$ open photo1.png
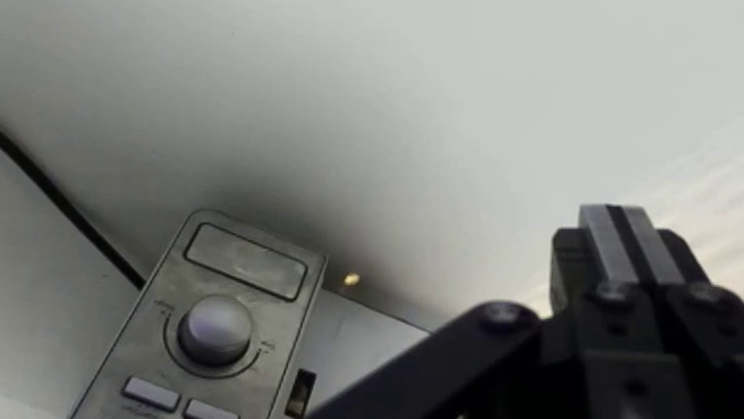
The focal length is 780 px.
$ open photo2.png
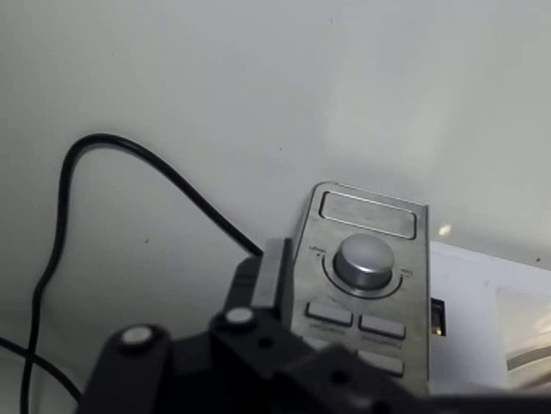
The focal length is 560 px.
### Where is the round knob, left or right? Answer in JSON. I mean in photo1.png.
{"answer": "left"}

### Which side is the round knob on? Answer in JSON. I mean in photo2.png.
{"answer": "right"}

